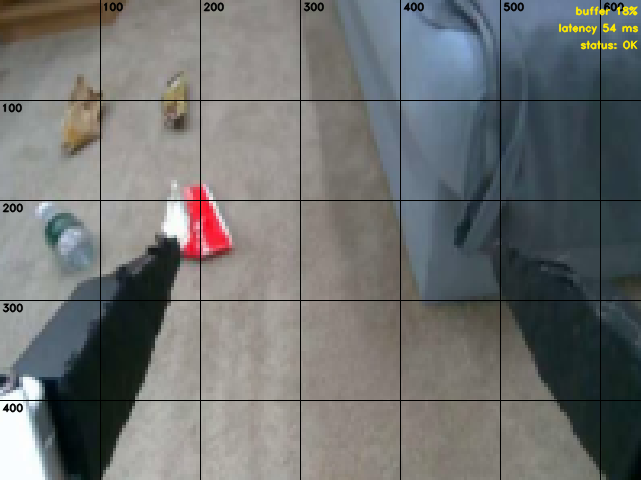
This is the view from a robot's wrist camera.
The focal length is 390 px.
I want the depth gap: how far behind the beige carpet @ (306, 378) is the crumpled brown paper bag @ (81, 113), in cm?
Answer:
41.1 cm
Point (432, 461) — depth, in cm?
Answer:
44.1 cm
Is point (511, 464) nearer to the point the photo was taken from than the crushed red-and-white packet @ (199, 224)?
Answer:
yes
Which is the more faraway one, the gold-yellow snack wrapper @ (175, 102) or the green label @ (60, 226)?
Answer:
the gold-yellow snack wrapper
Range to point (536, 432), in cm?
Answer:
45.2 cm
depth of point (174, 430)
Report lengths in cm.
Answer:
48.4 cm
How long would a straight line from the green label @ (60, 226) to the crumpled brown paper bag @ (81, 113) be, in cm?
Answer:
38.2 cm
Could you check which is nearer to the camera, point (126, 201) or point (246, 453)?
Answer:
point (246, 453)
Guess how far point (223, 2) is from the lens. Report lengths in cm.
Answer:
141.4 cm
